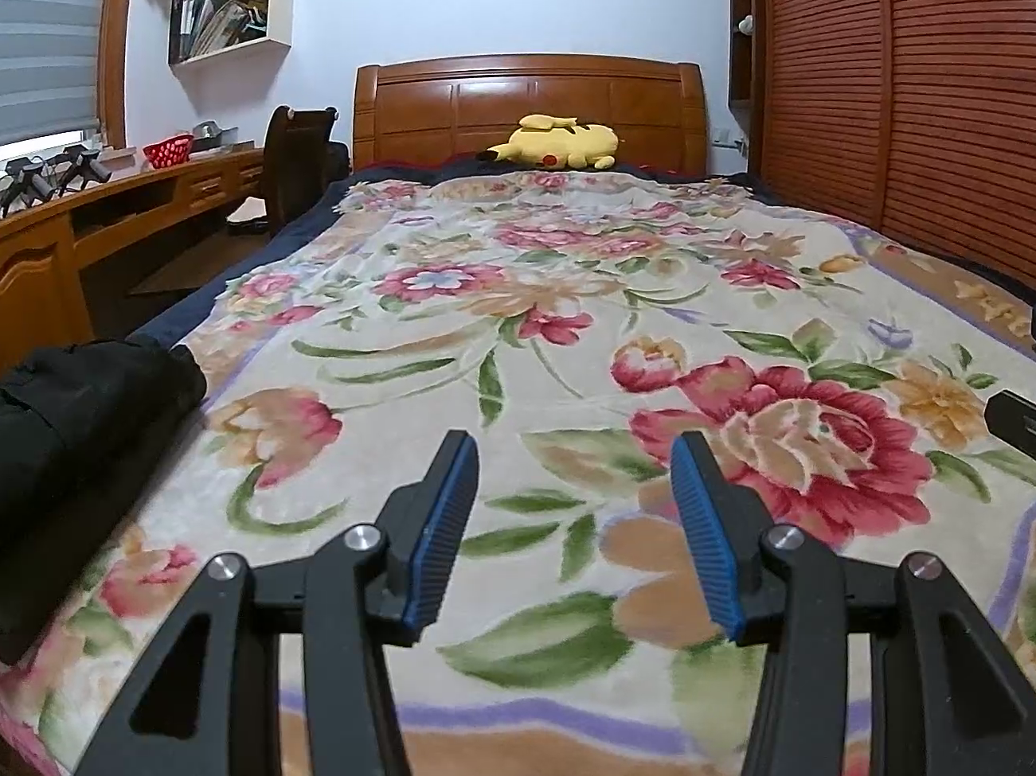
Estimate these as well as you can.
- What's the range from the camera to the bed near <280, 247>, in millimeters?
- 976 mm.
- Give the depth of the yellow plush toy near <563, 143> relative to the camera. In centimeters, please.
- 169.8 cm.
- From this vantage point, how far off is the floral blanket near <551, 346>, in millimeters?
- 553 mm.
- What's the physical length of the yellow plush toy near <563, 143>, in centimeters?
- 40.0 cm.
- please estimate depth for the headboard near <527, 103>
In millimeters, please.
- 1844 mm.
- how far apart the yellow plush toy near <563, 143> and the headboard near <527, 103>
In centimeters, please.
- 31.4 cm.
